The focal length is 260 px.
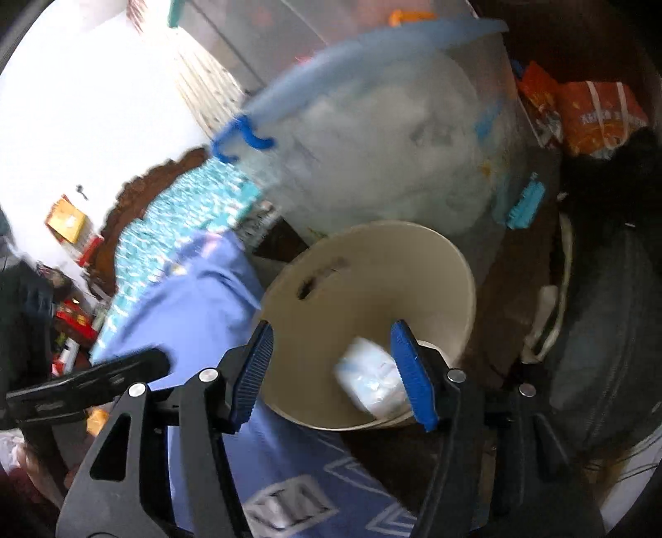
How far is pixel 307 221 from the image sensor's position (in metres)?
0.42

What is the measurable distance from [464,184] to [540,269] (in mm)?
255

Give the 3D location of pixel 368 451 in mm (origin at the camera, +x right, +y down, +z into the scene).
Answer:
(50, 244, 271)

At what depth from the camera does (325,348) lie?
0.31 m

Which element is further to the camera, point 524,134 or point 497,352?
point 524,134

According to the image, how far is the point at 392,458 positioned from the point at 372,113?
378 millimetres

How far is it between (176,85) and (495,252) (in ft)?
9.03

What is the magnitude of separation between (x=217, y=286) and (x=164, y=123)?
2434mm

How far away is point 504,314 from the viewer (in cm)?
32.3

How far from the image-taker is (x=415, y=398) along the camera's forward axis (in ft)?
0.25

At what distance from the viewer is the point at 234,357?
0.09 meters

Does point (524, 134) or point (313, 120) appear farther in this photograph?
point (524, 134)

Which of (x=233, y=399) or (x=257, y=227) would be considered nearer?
(x=233, y=399)

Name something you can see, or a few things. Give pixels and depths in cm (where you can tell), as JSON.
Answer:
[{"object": "bin", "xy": [414, 236], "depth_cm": 23.9}, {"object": "blurred packet", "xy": [368, 385]}]

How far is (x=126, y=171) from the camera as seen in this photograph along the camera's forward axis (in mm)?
1672

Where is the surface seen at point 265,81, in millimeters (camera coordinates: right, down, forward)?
(-97, -275, 300)

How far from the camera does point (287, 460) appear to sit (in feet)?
0.42

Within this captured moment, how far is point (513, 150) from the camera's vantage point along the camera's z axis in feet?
1.09
